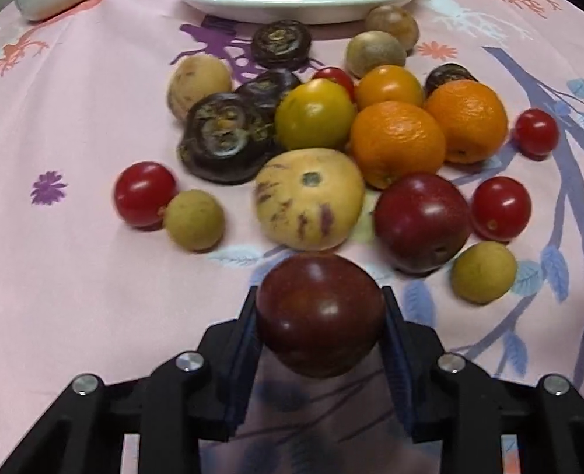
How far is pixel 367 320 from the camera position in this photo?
3.82 inches

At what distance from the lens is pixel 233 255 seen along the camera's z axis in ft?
0.510

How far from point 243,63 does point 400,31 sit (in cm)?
11.4

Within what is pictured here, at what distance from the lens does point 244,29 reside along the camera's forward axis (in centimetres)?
26.0

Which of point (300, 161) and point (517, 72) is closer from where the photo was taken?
point (300, 161)

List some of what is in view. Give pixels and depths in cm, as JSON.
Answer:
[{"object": "dark red plum", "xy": [320, 315], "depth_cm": 9.3}]

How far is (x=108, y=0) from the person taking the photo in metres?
0.315

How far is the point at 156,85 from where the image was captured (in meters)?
0.221

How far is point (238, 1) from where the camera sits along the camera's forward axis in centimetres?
21.7

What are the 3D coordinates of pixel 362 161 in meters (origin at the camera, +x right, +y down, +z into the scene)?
(0.030, -0.033, 0.152)

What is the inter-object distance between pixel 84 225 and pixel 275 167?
10.5 cm

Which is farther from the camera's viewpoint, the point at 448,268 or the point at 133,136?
the point at 133,136

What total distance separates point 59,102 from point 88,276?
0.529 feet

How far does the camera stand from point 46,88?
0.756 ft

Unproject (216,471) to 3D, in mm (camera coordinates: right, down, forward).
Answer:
(-28, 85, 107)

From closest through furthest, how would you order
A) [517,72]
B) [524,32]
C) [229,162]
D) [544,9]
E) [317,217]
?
[317,217] → [229,162] → [517,72] → [524,32] → [544,9]

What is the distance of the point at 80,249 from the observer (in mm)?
156

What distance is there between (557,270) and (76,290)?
9.10 inches
